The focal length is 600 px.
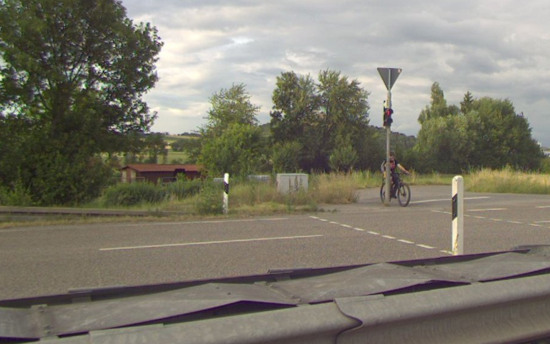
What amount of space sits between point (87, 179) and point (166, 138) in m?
54.4

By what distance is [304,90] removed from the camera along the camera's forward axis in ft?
259

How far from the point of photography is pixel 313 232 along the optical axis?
35.9 ft

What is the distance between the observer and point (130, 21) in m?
16.4

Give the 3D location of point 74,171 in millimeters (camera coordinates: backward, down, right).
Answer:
(-16790, -52, -5344)

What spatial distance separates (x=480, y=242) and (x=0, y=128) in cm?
1337

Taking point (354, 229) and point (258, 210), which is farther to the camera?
point (258, 210)

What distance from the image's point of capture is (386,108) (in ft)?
62.1

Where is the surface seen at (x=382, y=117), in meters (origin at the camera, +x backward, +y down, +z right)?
(-19.02, -1.70, 3.50)

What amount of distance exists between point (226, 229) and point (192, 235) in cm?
93

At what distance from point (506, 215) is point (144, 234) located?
844 cm

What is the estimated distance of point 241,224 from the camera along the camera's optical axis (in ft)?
40.4

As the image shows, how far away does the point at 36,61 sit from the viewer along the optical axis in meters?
16.1

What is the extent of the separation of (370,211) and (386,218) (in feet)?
5.89

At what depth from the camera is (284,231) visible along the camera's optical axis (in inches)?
439

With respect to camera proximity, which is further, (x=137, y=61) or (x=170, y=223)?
(x=137, y=61)

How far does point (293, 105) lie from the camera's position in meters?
77.9

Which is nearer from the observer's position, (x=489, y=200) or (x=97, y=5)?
(x=97, y=5)

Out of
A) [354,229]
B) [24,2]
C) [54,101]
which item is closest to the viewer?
[354,229]

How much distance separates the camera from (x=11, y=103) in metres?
16.6

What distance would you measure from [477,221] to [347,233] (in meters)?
3.55

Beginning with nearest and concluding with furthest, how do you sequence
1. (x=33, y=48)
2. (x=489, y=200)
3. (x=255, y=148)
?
(x=33, y=48), (x=489, y=200), (x=255, y=148)

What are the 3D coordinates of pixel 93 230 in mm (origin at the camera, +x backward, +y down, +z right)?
(-11483, 1014, -3286)
